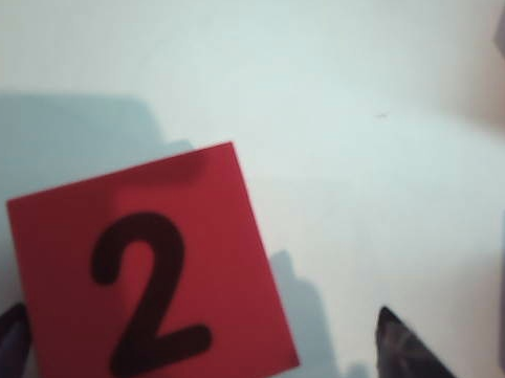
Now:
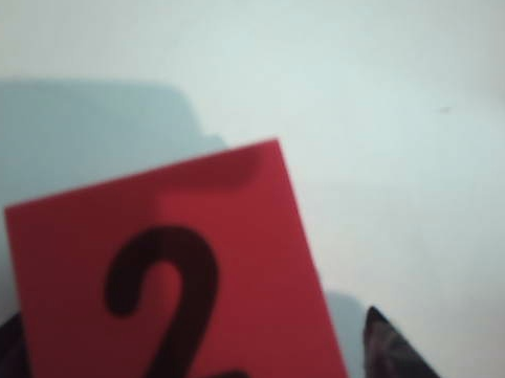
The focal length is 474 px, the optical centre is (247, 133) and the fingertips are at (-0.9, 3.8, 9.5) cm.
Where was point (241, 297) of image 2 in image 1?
[203, 268]
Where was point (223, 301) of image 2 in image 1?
[188, 271]
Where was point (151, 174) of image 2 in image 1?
[128, 171]
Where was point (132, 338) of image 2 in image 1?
[114, 302]
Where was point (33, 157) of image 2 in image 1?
[21, 161]
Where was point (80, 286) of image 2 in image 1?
[71, 261]
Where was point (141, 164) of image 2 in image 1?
[120, 164]
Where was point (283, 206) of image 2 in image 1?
[236, 196]
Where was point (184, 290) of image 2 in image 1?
[156, 263]
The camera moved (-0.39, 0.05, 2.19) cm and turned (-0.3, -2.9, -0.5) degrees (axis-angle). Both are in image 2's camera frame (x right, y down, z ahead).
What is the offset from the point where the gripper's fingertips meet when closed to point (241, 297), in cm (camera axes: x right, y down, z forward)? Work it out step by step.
Same point in image 1: (203, 268)
Lens distortion: small
With the camera's turn undone = (203, 268) rotated by (0.3, 2.9, 0.5) degrees = (226, 265)
Disparity in y = 265 − 297 = -32 px
Pixels from centre = 265 − 133 = 132 px
Depth = (focal length × move down − pixels from centre × move ahead) ÷ disparity = (474 × 0.05 − 132 × 2.19) ÷ (-32) = (23.7 − 289.08) ÷ (-32) = -265.38 ÷ (-32) = 8.3 cm
Right of the camera = (x − centre x) × depth ÷ focal length = (241 − 247) × 8.3 ÷ 474 = -0.1 cm
Down from the camera = (y − centre y) × depth ÷ focal length = (297 − 133) × 8.3 ÷ 474 = 2.9 cm
Offset = (right, down, depth) − fingertips = (-0.1, 2.9, 8.3) − (-0.9, 3.8, 9.5) = (0.8, -0.9, -1.2) cm
Between the fingers? maybe
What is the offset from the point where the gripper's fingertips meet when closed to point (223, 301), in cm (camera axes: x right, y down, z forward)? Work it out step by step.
Same point in image 1: (188, 271)
Lens distortion: small
With the camera's turn undone = (188, 271) rotated by (0.3, 2.9, 0.5) degrees = (211, 267)
Disparity in y = 267 − 301 = -34 px
Pixels from centre = 267 − 133 = 134 px
Depth = (focal length × move down − pixels from centre × move ahead) ÷ disparity = (474 × 0.05 − 134 × 2.19) ÷ (-34) = (23.7 − 293.46) ÷ (-34) = -269.76 ÷ (-34) = 7.9 cm
Right of the camera = (x − centre x) × depth ÷ focal length = (223 − 247) × 7.9 ÷ 474 = -0.4 cm
Down from the camera = (y − centre y) × depth ÷ focal length = (301 − 133) × 7.9 ÷ 474 = 2.8 cm
Offset = (right, down, depth) − fingertips = (-0.4, 2.8, 7.9) − (-0.9, 3.8, 9.5) = (0.5, -1.0, -1.6) cm
Between the fingers? maybe
